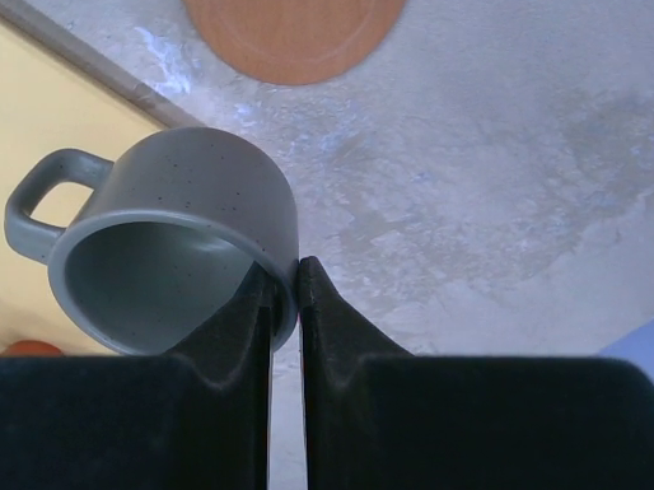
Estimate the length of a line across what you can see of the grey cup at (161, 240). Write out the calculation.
Actual span ~ 7.9 cm
Endpoints: (12, 247), (297, 235)
Span in the image = sqrt((297 - 12)**2 + (247 - 235)**2) = 285 px
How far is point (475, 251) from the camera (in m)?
0.291
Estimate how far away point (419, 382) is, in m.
0.033
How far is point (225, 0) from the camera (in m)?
0.196
